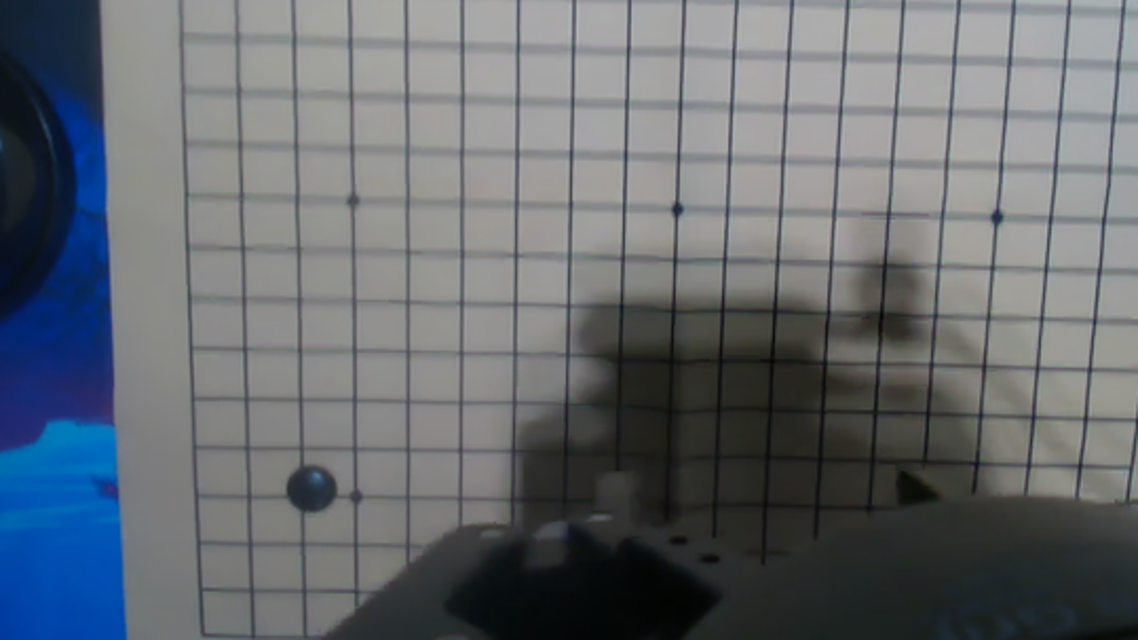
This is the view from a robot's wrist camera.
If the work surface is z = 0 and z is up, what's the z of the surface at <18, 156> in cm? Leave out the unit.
3.3
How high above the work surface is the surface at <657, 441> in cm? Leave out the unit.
0.0
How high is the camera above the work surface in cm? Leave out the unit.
41.9
